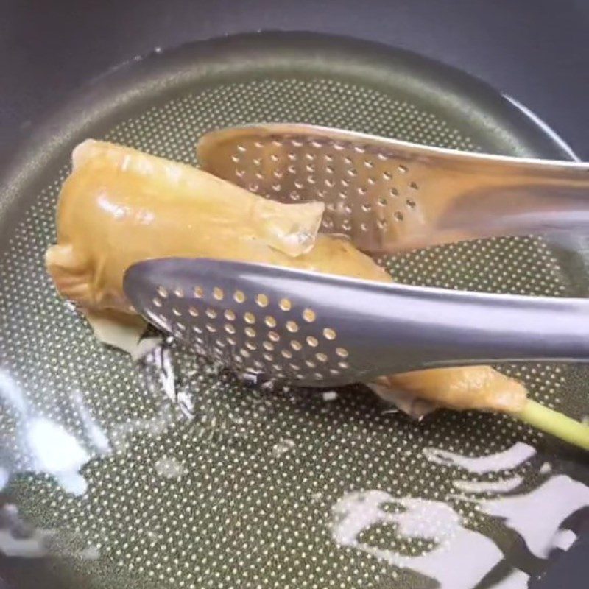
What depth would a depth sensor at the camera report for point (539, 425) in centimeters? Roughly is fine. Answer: About 37cm from the camera.
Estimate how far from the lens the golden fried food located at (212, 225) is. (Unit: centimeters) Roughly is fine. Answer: 34cm from the camera.
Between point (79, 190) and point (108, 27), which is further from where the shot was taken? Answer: Point (108, 27) is further away.
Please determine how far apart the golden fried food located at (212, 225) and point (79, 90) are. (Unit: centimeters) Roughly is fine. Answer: Best guess: 13cm.
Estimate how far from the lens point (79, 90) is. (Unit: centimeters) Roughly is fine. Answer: Looks like 45cm.
